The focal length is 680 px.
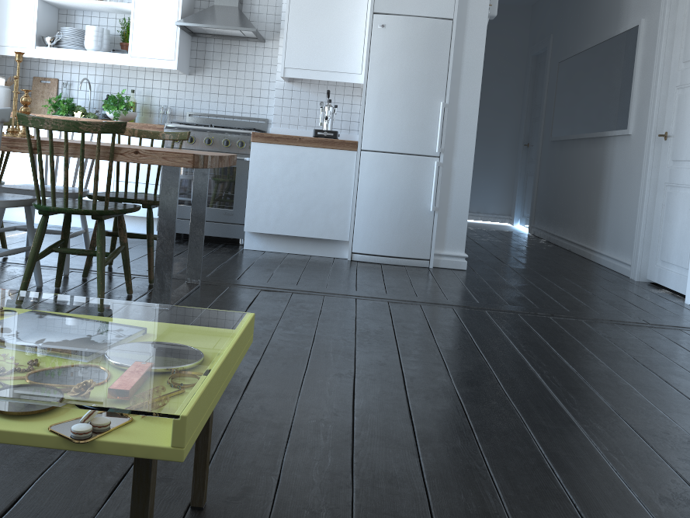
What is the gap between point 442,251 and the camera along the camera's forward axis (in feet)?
16.8

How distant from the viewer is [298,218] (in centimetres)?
503

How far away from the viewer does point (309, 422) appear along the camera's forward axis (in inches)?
78.6

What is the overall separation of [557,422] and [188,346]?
5.78 metres

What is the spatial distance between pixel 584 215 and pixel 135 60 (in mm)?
4408

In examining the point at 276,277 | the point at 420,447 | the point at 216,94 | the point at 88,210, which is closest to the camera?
the point at 420,447

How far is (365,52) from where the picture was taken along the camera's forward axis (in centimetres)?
514

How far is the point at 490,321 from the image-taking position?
3495mm

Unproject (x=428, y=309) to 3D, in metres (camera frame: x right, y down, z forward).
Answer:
(0.44, 0.26, 3.64)

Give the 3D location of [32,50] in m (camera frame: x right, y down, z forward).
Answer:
(-2.52, -1.67, 5.33)

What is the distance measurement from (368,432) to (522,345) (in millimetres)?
1325

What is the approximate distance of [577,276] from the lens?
5299 mm

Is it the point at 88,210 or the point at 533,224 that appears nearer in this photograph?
the point at 88,210

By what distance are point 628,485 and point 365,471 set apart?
0.67 m

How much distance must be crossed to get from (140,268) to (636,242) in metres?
3.74

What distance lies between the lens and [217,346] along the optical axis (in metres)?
7.42

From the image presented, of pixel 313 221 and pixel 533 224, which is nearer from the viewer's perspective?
pixel 313 221

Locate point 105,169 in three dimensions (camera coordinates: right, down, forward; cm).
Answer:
(-189, -70, 533)

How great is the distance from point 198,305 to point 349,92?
9.50ft

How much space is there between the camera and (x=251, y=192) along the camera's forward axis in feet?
16.4

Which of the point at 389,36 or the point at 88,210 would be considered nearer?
the point at 88,210

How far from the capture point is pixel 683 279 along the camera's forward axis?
15.7 ft

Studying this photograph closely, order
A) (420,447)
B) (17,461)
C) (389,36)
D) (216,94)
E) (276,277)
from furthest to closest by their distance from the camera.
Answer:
(216,94) → (389,36) → (276,277) → (420,447) → (17,461)
